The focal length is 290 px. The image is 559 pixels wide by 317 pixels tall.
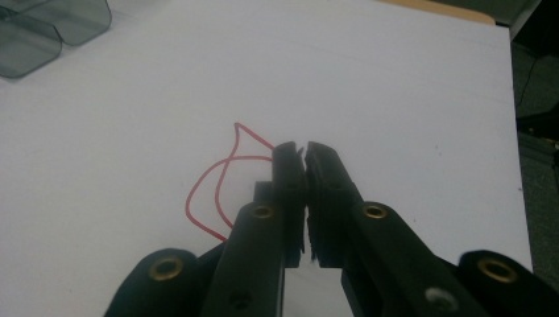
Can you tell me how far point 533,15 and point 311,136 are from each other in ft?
5.594

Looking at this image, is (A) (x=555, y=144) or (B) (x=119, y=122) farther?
(A) (x=555, y=144)

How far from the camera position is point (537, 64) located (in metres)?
1.385

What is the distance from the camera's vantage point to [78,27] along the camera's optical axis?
0.272 m

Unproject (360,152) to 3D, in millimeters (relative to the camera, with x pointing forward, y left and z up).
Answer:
(213, -61, 4)

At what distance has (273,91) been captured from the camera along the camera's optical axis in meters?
0.252

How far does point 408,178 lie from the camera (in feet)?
0.660

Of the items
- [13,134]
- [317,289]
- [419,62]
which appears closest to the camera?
[317,289]

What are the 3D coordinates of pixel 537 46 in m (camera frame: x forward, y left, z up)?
(1.373, -1.243, 0.536)

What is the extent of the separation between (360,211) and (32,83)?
0.296 meters

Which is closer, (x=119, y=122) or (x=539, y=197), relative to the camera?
(x=119, y=122)

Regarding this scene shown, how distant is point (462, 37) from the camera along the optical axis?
13.14 inches

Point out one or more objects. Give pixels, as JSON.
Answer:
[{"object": "thin red wire", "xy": [228, 161]}]

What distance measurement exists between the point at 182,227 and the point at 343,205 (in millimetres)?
121

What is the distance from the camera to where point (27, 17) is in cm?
23.3

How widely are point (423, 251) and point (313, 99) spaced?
0.202m

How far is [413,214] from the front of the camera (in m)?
0.184

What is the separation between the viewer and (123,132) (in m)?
0.212
